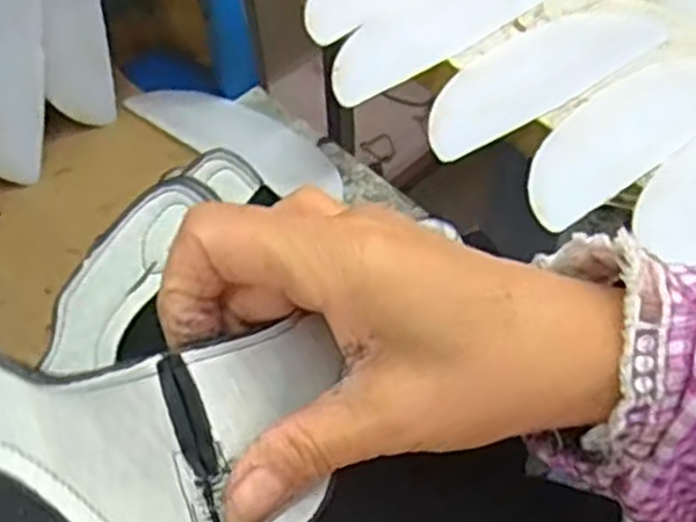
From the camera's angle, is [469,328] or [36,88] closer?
[469,328]

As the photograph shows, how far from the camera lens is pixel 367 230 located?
0.219m

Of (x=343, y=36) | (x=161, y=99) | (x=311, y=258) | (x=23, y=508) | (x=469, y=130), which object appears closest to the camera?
(x=311, y=258)

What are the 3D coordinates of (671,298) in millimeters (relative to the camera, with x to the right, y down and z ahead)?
(90, 11, 230)

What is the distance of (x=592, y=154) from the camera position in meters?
0.545

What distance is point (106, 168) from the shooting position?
25.11 inches

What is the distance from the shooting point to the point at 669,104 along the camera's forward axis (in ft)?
1.881

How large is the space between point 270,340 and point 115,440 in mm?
53

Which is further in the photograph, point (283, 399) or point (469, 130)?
point (469, 130)

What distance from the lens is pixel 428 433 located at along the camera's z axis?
0.717 feet

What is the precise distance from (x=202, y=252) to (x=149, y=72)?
0.554m

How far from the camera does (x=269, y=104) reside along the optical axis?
2.250 ft

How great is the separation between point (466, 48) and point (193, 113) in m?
0.221

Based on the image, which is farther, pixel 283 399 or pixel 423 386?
pixel 283 399

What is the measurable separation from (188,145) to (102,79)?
0.080 metres

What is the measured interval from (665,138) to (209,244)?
16.52 inches

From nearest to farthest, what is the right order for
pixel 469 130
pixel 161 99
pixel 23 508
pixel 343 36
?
pixel 23 508, pixel 469 130, pixel 343 36, pixel 161 99

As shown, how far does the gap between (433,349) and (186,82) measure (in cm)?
56.1

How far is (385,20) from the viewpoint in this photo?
2.057 feet

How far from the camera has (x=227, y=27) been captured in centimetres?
63.9

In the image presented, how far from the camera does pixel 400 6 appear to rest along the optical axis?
63.5 cm

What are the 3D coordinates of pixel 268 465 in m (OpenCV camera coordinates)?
(-0.022, 0.057, 0.223)

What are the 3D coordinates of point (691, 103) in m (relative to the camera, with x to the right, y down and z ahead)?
(0.233, -0.105, 0.572)
